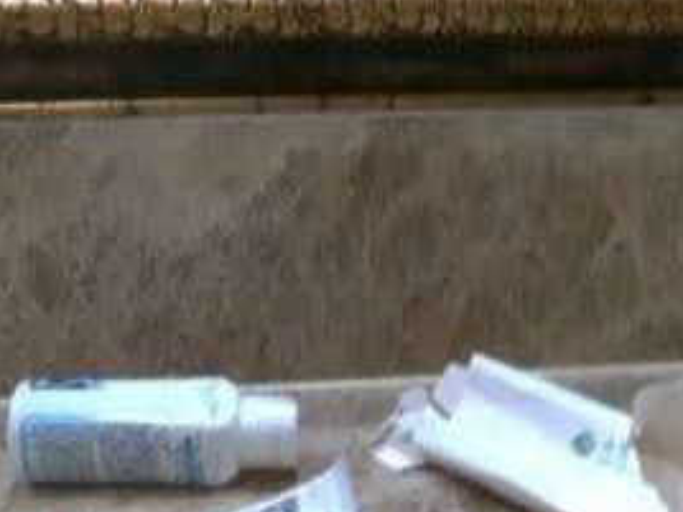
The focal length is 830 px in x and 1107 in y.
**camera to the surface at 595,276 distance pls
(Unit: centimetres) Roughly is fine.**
I'd say 51 centimetres.

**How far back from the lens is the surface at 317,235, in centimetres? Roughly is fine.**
Around 49 centimetres.

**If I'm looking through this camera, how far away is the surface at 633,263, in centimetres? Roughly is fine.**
Somewhere near 51 centimetres.

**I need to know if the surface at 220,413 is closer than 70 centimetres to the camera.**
Yes.

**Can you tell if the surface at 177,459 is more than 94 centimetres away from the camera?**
No.

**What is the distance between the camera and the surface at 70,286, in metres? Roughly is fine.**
The depth is 0.48 metres.

